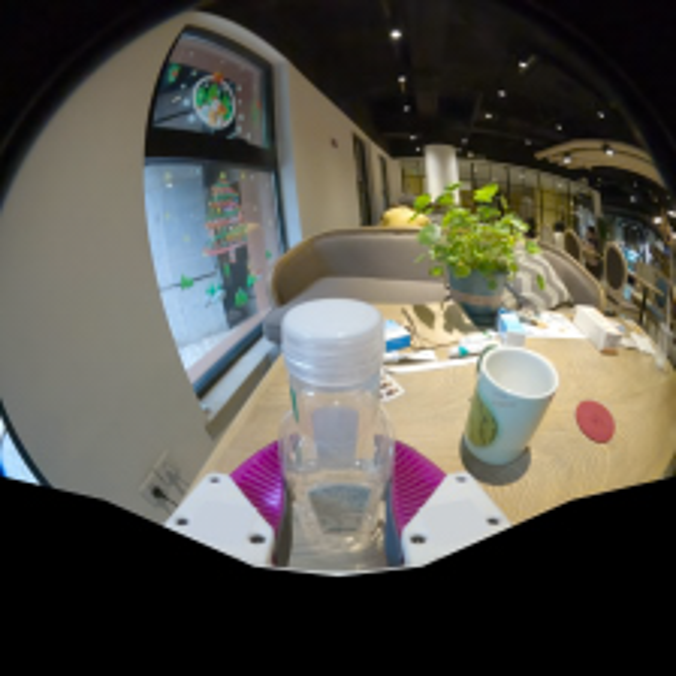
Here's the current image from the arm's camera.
Tell me how far into the scene the spot at (529, 173) sits, measured from the camera. In cm, please. -> 396.7 cm.
Tell me how far into the scene the spot at (493, 517) sits, measured from the camera. In cm, please. -> 6.3 cm.
Tell me how far into the scene the spot at (158, 366) sits, measured from the camera. In cm, please. -> 64.1 cm.
